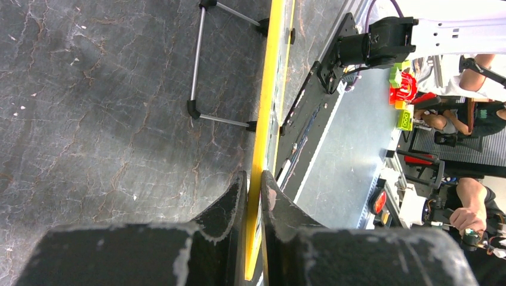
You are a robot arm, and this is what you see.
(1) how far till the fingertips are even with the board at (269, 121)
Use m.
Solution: Around 0.016 meters forward.
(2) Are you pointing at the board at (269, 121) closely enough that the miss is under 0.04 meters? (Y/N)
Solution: Y
